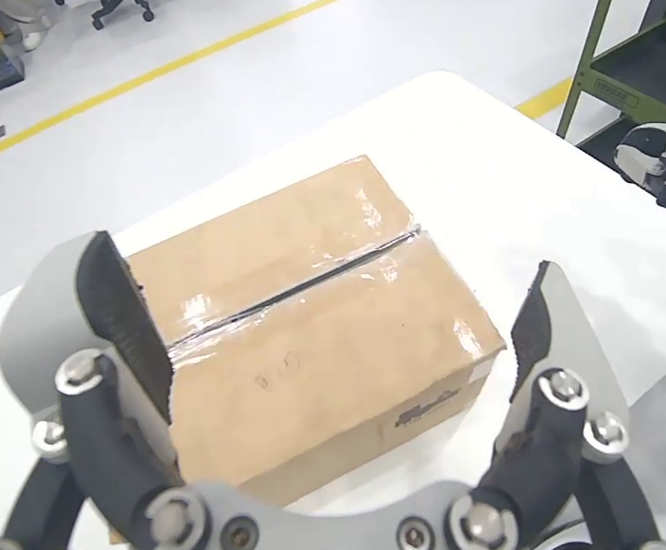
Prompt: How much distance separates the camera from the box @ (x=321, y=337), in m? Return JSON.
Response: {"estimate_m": 0.331}

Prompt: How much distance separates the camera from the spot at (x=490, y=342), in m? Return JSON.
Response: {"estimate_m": 0.307}

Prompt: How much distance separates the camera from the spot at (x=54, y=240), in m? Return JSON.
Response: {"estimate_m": 1.516}

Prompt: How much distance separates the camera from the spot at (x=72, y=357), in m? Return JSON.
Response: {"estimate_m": 0.084}

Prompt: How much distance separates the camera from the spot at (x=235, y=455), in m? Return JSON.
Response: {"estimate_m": 0.295}

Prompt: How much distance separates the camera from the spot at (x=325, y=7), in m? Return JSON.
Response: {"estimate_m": 2.157}

